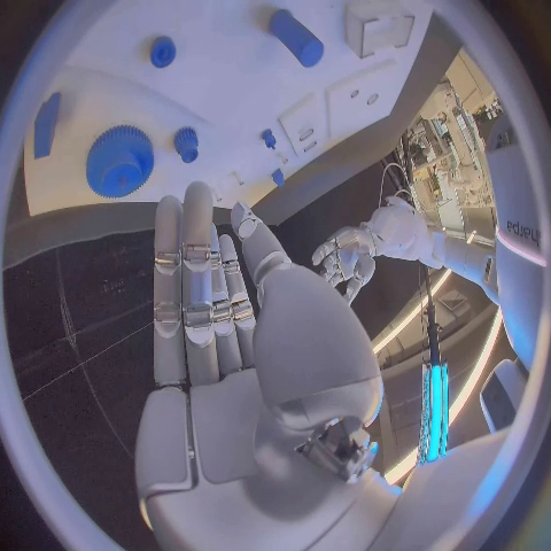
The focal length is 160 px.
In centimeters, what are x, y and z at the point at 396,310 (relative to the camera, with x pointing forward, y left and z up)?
(114.1, -117.2, -26.5)

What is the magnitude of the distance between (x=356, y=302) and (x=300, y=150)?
3.728 ft

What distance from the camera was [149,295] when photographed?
1.908ft

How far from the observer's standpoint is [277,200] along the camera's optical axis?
1.448ft

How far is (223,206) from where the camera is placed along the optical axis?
29.4 centimetres

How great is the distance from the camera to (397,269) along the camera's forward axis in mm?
1058

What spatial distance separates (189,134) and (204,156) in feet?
0.14

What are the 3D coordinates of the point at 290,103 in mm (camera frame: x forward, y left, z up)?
(137, -24, 159)

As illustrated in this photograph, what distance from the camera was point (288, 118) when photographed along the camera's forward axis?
0.493 feet

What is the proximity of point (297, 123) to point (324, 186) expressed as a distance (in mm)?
446

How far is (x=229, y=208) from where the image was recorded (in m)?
0.32

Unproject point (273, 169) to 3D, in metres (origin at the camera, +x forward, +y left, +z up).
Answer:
(0.264, -0.006, 0.158)

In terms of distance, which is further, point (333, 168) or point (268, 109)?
point (333, 168)

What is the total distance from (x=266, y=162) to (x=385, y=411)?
268.7 centimetres

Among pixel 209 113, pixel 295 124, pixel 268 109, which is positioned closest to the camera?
pixel 209 113

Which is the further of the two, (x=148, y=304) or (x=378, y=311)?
(x=378, y=311)

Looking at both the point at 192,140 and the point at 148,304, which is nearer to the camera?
the point at 192,140

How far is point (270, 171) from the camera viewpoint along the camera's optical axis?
0.880ft

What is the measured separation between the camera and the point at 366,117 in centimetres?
19.6

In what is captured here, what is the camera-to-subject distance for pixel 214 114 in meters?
0.11

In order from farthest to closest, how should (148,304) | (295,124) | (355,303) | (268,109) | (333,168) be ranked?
(355,303) > (148,304) > (333,168) > (295,124) > (268,109)

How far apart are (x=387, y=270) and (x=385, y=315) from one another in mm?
336

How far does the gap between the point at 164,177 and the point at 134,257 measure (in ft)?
2.08
